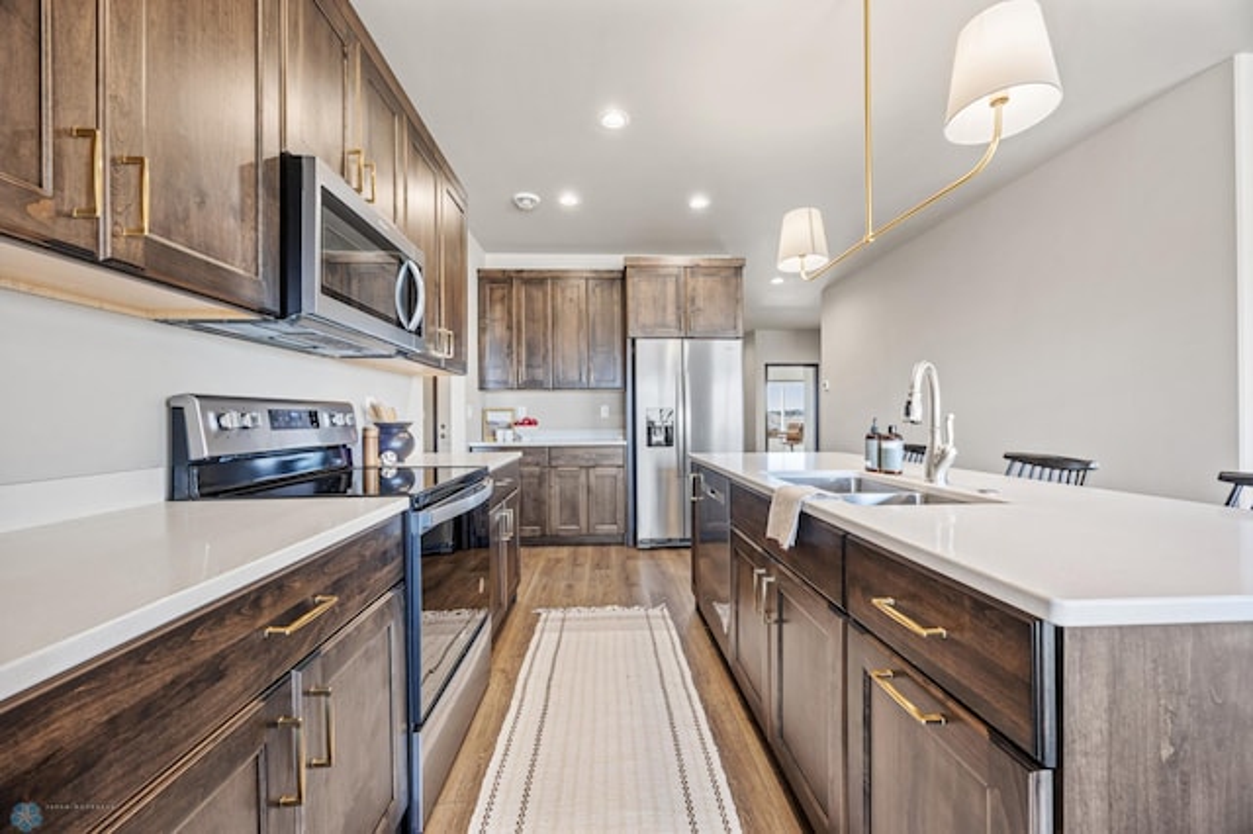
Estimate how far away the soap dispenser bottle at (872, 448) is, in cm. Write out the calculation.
Edges: (873, 417), (871, 471)
Actual size ≈ 20.3 cm
Apparent size = sqrt((873 - 871)^2 + (471 - 417)^2) = 54 px
Focal length ≈ 550 px
Distance from the camera = focal length * actual size / apparent size = 550 * 20.3 / 54 = 206.8 cm
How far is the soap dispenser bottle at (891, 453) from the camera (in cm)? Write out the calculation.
Edges: (891, 425), (891, 474)
Actual size ≈ 17.7 cm
Apparent size = 474 - 425 = 49 px
Distance from the camera = focal length * actual size / apparent size = 550 * 17.7 / 49 = 198.7 cm
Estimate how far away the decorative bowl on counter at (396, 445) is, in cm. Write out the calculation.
Edges: (393, 421), (393, 464)
Actual size ≈ 17.3 cm
Apparent size = 464 - 421 = 43 px
Distance from the camera = focal length * actual size / apparent size = 550 * 17.3 / 43 = 221.3 cm
